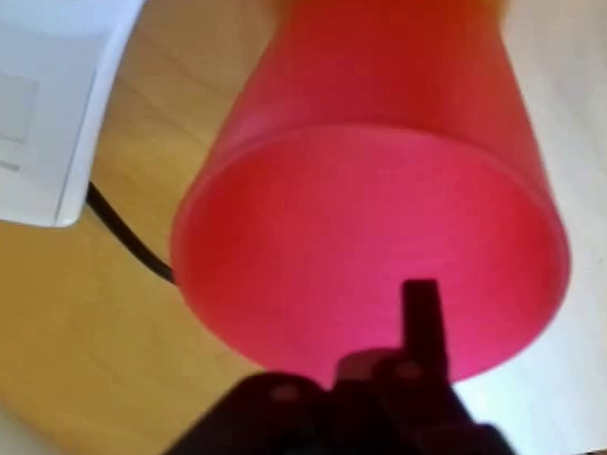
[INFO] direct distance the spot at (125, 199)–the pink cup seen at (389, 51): 13.9 cm
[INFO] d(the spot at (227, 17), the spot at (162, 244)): 9.3 cm
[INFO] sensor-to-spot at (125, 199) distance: 26.7 cm
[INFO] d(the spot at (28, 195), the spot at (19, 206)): 0.4 cm
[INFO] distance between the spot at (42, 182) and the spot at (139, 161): 3.8 cm
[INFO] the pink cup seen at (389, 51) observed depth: 15.2 cm
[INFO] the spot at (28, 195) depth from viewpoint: 22.6 cm
